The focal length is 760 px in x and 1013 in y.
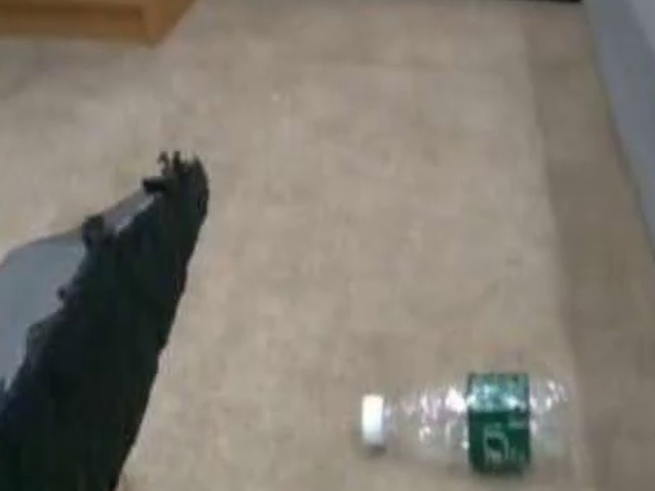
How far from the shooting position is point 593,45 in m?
1.271

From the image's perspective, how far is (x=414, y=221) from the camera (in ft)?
3.147

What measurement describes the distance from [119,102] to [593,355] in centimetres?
80.6

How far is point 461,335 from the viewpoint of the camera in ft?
2.612

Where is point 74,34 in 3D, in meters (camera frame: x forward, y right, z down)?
(1.432, -0.447, -0.288)

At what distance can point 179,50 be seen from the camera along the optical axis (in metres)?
1.394

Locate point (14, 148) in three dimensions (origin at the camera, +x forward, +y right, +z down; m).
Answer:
(1.132, -0.430, -0.103)

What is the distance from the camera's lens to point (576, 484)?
64.4 centimetres

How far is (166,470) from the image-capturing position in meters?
0.689

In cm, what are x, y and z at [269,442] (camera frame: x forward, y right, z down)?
(70.3, -4.8, 13.3)

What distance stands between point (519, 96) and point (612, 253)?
39.2 centimetres

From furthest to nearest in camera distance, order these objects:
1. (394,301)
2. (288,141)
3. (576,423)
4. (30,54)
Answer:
(30,54), (288,141), (394,301), (576,423)

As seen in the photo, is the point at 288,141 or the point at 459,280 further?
the point at 288,141

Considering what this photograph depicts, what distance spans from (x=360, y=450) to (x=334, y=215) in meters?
0.334

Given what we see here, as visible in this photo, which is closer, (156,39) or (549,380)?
(549,380)

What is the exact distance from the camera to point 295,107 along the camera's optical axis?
1.216m

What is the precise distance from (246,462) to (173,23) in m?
0.942

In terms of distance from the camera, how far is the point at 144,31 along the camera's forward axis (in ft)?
4.631

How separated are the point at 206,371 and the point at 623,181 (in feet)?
1.998

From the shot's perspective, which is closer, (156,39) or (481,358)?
(481,358)

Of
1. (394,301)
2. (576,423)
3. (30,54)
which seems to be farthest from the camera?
(30,54)

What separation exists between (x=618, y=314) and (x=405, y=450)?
294 mm

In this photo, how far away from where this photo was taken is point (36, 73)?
132.9 centimetres
